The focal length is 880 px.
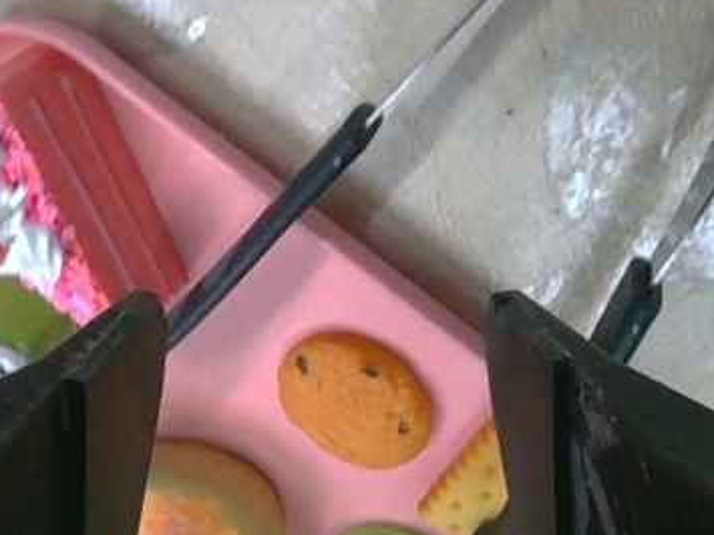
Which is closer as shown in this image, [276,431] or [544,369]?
[544,369]

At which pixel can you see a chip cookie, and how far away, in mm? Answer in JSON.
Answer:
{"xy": [352, 395], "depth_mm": 227}

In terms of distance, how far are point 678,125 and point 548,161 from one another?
27 millimetres

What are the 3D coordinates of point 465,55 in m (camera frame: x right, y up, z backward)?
(0.022, 0.043, -0.176)

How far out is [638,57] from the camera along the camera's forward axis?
16.5 centimetres

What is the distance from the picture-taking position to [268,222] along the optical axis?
0.18 metres

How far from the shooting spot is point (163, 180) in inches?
8.43

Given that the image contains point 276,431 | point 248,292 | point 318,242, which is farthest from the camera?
point 276,431

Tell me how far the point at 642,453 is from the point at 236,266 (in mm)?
118

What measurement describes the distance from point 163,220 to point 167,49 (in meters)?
0.04

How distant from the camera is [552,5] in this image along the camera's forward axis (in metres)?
0.17

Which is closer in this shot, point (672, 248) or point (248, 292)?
point (672, 248)

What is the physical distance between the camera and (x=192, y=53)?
196 mm

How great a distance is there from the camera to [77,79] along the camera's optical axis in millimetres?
194

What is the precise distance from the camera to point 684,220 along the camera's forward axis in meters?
0.18

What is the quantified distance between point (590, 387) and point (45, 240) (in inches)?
5.28

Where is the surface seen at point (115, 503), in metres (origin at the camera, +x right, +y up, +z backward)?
(-0.032, -0.031, -0.118)

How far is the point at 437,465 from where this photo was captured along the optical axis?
0.24 m
